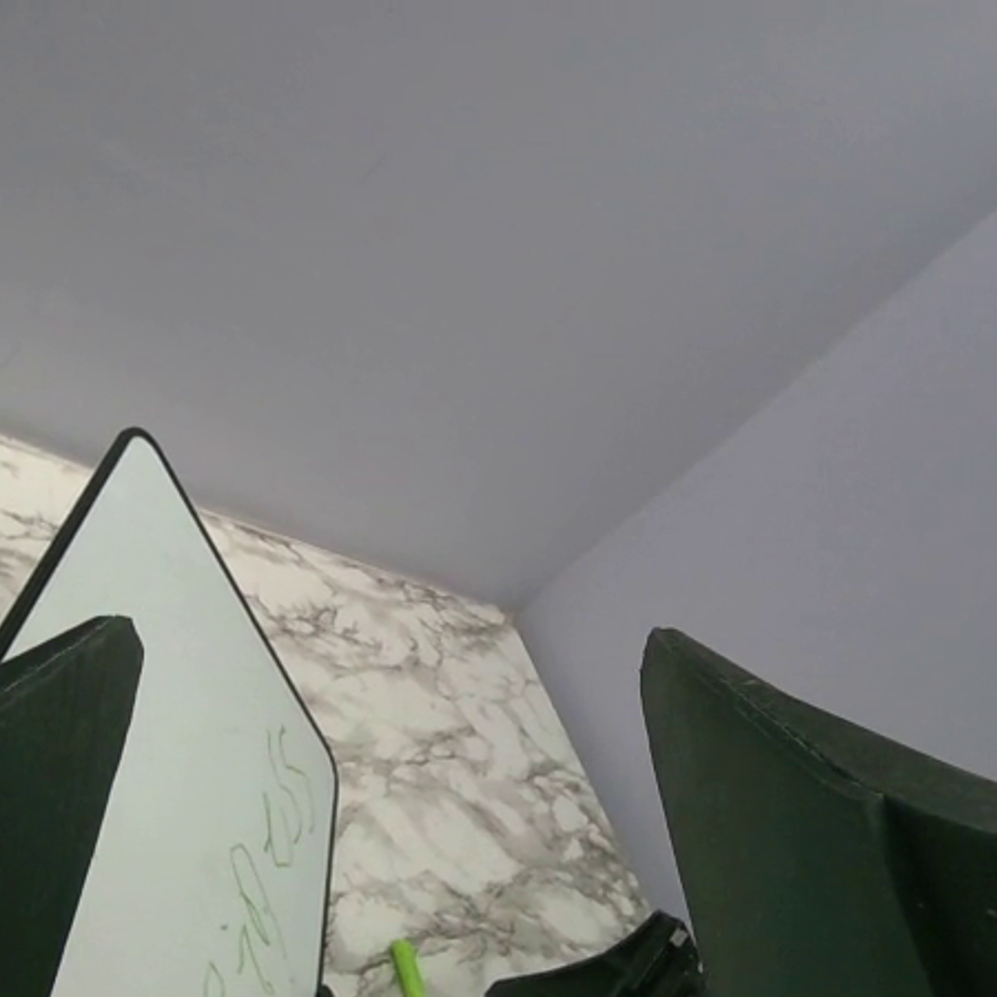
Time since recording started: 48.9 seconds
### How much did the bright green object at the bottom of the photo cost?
The photo gives no way to tell what the bright green object cost.

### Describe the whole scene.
A whiteboard with a black edge and some green handwriting stands on the left against a white surface with grey marble veining. Plain grey and pale lavender-grey surfaces fill the rest of the background. Dark gripper fingers reach in from the left and right, and a bright green object and a black object show at the bottom.

### Camera-to-whiteboard at (178, 776) range? Measure in m. Just the number.
0.409

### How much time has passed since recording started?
48.9 seconds have passed since recording started.

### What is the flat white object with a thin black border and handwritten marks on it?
It is a whiteboard.

### Operator question: is the whiteboard at (178, 776) to the gripper's left in this view? True or false?
true

